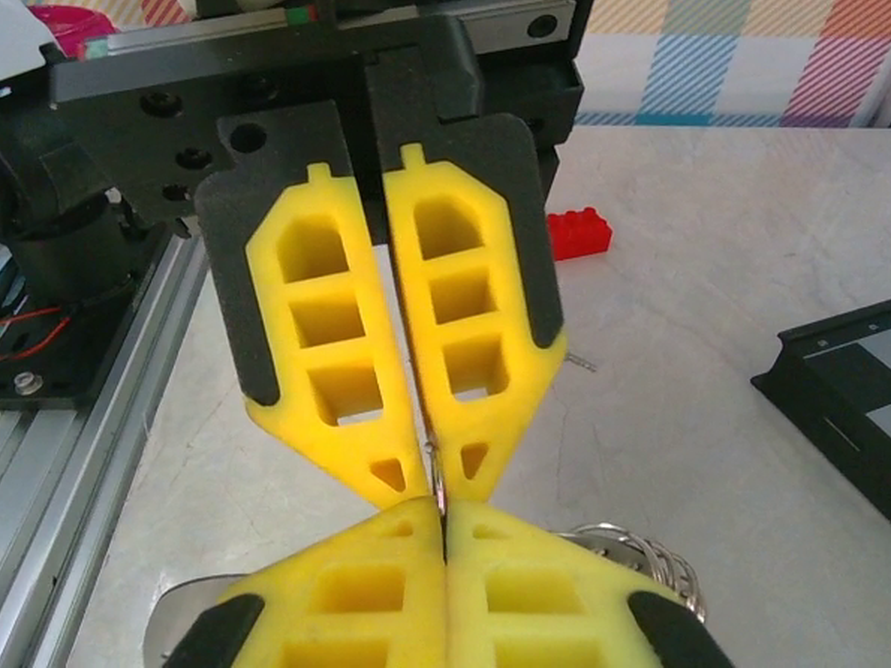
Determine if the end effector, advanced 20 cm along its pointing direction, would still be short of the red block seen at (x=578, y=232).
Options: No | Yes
Yes
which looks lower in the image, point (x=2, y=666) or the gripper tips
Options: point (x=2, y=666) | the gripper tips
point (x=2, y=666)
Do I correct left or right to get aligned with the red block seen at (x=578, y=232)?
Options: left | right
right
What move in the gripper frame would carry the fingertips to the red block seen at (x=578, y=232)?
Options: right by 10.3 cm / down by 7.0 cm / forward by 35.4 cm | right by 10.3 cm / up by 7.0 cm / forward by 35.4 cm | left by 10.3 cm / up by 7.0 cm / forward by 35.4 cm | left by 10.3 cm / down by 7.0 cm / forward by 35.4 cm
right by 10.3 cm / down by 7.0 cm / forward by 35.4 cm
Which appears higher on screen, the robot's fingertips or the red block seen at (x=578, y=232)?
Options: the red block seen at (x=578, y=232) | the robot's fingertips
the red block seen at (x=578, y=232)
